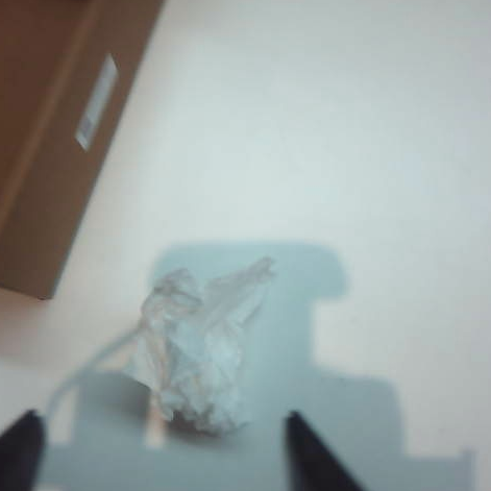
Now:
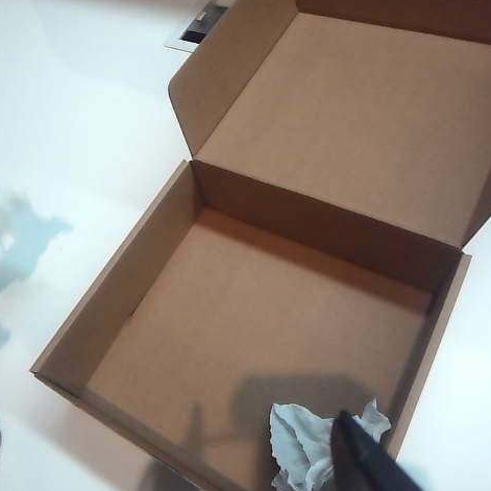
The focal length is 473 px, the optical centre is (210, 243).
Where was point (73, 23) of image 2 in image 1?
out of view
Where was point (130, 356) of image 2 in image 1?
out of view
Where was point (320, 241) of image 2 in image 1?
out of view
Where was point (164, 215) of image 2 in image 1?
out of view
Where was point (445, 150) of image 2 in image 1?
out of view
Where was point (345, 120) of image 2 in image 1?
out of view
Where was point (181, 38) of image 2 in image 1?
out of view
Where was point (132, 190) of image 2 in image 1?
out of view
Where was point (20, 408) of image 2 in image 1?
out of view
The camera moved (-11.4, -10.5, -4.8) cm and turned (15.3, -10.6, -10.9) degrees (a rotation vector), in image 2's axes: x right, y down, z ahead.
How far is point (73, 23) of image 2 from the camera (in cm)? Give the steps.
In image 1: out of view, so can't triangulate
Depth by eye ≈ 58.7 cm
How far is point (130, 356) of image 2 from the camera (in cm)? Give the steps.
In image 1: out of view, so can't triangulate
Depth by eye ≈ 34.8 cm
